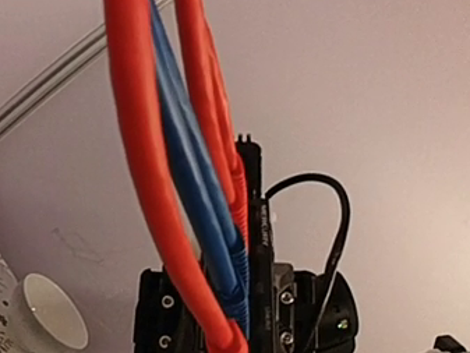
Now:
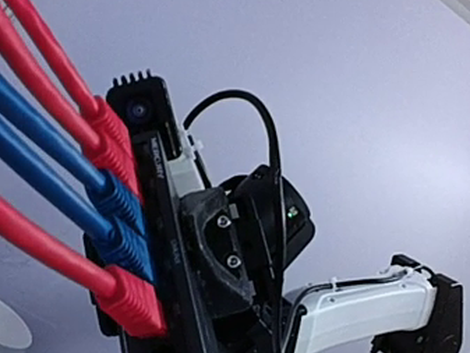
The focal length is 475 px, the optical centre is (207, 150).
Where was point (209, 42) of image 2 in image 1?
[340, 90]
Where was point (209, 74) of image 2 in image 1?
[333, 123]
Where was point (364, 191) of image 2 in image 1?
[454, 277]
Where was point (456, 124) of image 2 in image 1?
out of view
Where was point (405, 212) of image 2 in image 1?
out of view
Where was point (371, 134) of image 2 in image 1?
out of view
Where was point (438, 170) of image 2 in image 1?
out of view
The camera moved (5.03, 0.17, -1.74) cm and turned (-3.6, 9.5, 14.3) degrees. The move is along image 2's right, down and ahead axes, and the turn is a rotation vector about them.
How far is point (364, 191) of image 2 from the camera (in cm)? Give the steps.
In image 1: (454, 277)
Lens distortion: too large to triangulate
Depth: about 74.8 cm
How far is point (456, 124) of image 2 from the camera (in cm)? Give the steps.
In image 1: out of view, so can't triangulate
Depth: about 76.7 cm
